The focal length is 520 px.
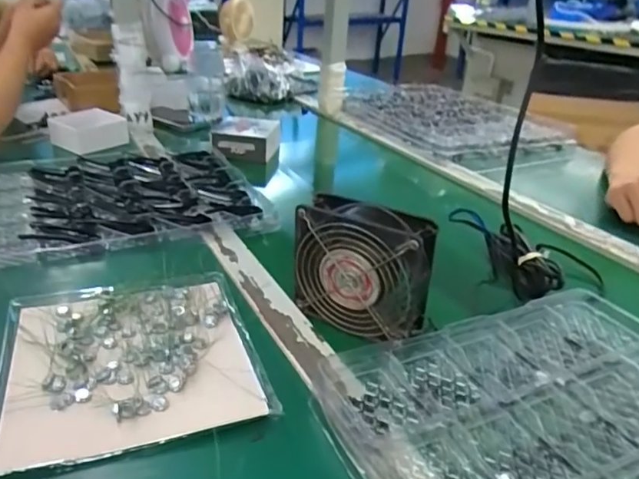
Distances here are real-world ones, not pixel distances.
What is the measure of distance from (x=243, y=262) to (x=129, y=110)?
602 mm

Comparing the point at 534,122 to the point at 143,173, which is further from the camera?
the point at 534,122

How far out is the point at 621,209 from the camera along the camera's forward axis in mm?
756

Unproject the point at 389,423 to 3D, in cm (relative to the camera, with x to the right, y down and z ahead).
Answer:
(4.7, 12.7, 37.0)

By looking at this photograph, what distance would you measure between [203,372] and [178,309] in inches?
3.60

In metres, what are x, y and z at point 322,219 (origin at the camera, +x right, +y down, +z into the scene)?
(0.002, -0.018, 0.475)

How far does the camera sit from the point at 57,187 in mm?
725

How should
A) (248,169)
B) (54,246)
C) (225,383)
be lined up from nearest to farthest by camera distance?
(225,383) < (54,246) < (248,169)

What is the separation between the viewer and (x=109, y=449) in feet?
1.119

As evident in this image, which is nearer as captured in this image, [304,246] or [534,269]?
[304,246]

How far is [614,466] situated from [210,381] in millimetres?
283

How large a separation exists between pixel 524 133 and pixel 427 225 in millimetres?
727

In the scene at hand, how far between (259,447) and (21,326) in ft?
0.820

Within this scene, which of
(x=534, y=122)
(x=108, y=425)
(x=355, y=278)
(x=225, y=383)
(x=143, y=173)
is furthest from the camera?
(x=534, y=122)

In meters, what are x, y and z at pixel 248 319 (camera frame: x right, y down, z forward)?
(-0.067, 0.075, 0.484)

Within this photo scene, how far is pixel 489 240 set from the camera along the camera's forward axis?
1.709 ft

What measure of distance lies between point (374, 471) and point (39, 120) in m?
0.998

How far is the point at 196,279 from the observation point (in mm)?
535

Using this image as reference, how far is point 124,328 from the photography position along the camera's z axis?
1.510 feet

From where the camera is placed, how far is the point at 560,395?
42.4 centimetres

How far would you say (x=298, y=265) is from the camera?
0.510 meters

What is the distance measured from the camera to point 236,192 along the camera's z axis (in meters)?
0.753

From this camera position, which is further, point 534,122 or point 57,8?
point 534,122
